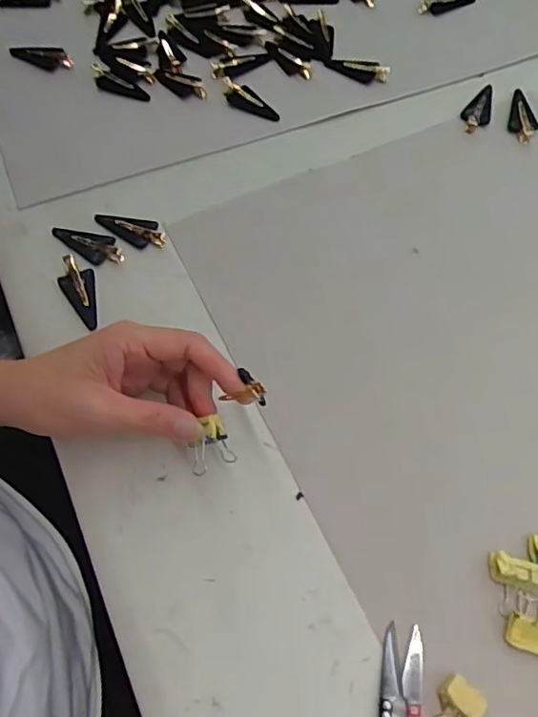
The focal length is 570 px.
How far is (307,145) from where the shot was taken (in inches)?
19.57

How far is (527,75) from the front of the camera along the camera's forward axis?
1.783 feet

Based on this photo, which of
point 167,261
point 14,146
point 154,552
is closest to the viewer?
point 154,552

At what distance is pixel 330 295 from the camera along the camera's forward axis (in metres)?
0.491

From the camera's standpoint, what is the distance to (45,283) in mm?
429

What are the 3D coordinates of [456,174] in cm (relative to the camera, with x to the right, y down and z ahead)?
(15.0, -14.7, 45.7)

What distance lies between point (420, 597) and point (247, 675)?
0.110 m

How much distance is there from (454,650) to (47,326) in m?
0.345

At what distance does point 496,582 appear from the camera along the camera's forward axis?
1.116 feet

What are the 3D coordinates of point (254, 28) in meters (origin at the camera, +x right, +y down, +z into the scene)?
(-0.015, -0.328, 0.569)

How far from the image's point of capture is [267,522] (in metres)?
0.360

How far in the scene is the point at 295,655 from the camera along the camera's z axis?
0.325 metres

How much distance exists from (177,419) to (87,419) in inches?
2.03

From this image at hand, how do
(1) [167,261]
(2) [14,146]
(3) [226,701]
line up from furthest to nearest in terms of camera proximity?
1. (2) [14,146]
2. (1) [167,261]
3. (3) [226,701]

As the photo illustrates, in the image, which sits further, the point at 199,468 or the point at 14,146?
the point at 14,146

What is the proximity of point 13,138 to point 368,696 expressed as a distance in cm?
50.9

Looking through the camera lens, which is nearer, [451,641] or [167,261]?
[451,641]

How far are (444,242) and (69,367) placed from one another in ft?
0.971

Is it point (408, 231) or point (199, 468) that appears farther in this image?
point (408, 231)

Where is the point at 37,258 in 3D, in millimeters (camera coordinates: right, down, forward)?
(-176, -76, 436)

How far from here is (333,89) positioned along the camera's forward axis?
54.1cm

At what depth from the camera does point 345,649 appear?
0.327 m

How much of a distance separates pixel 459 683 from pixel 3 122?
556 millimetres
